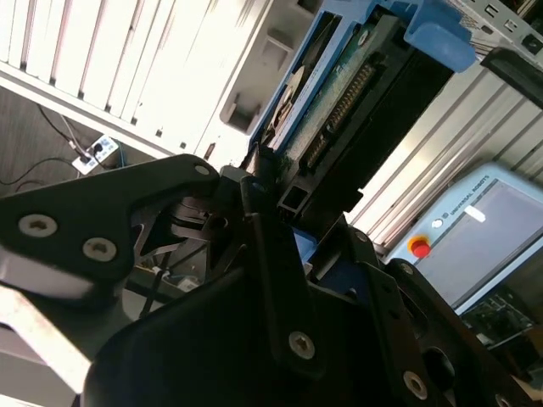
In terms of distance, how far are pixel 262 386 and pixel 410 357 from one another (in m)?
0.035

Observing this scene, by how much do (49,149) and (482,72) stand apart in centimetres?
160.2

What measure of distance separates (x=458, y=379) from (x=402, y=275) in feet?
0.118

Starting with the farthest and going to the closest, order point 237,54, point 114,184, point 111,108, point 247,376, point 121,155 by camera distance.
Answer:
point 121,155 > point 111,108 > point 237,54 > point 114,184 > point 247,376

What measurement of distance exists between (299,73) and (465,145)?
0.453 metres

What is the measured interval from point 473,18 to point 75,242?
1.131 feet

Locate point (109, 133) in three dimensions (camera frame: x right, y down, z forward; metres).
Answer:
(-0.248, -0.106, 0.517)

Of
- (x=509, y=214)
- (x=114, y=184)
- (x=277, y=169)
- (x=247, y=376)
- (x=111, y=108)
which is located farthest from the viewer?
(x=509, y=214)

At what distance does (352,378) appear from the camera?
0.071 m

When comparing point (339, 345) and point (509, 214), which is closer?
point (339, 345)

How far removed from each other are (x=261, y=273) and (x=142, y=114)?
1.596 feet

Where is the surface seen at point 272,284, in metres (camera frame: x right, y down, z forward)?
(0.001, 0.018, 0.075)

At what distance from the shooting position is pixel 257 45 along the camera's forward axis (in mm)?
442

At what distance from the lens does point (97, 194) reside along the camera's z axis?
81mm

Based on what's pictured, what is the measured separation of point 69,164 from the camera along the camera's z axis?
4.887ft

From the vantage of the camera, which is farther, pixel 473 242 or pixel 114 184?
pixel 473 242

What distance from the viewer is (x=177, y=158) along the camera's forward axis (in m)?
0.108

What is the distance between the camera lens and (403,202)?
579 millimetres

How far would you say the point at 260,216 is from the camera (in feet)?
0.315

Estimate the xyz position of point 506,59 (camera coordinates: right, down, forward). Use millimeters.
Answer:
(222, -134, 313)

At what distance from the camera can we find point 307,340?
2.61 inches

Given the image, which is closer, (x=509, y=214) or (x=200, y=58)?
(x=200, y=58)

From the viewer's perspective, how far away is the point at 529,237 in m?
0.581
